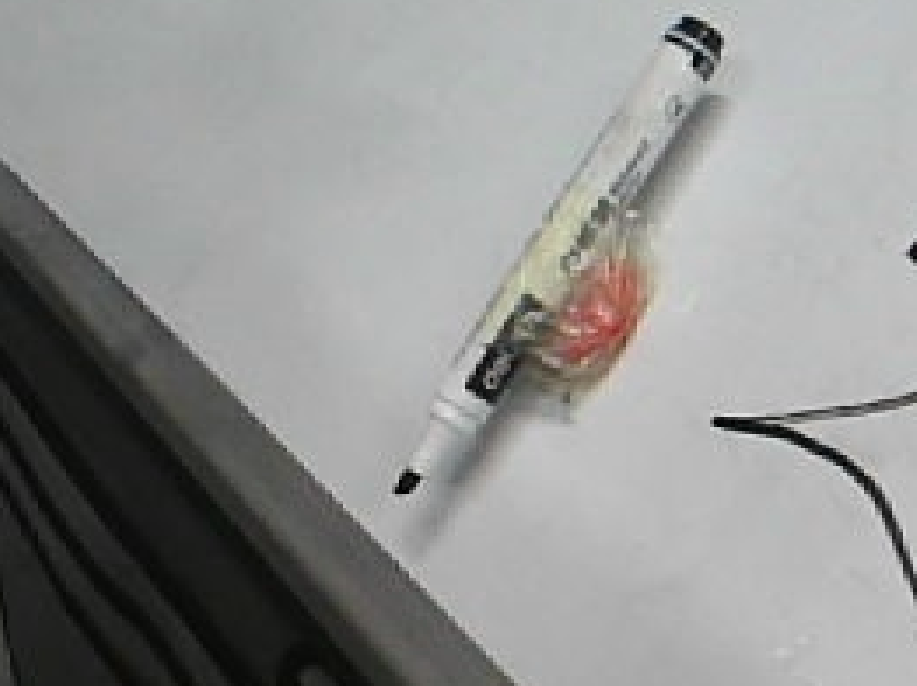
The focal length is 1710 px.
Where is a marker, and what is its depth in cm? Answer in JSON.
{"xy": [631, 145], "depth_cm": 41.8}
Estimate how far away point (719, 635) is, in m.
0.36
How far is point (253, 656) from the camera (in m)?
0.56
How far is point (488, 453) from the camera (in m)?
0.44
